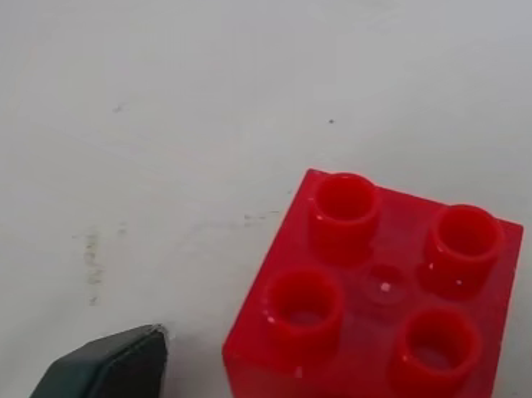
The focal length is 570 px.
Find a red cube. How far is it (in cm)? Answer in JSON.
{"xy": [363, 344], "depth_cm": 7.1}
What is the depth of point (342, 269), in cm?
7.7
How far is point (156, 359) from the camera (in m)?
0.085
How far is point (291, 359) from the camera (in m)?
0.069
